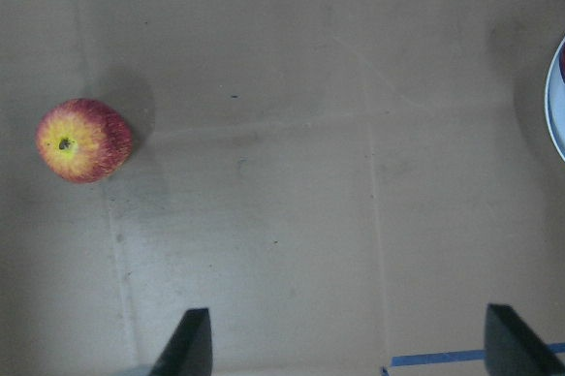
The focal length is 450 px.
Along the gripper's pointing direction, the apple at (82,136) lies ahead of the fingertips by 8 inches.
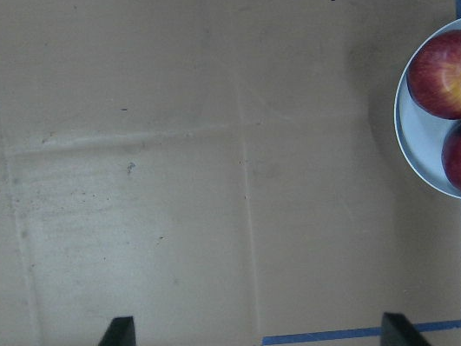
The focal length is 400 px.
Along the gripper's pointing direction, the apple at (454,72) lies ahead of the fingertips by 8 inches.
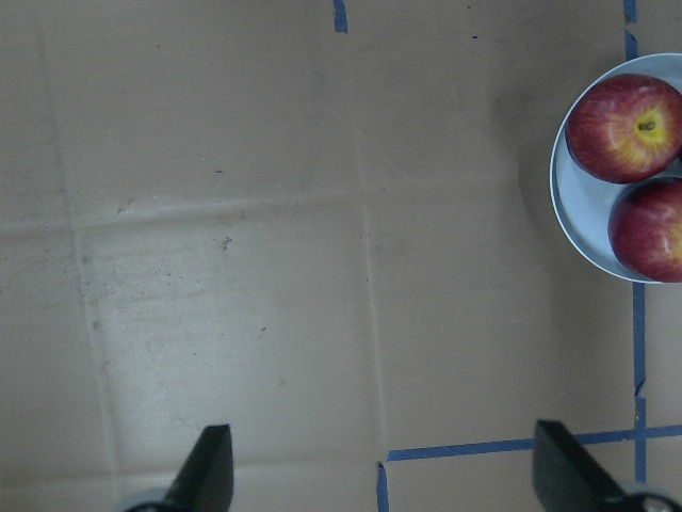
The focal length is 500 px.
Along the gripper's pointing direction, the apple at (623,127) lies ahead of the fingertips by 8 inches.
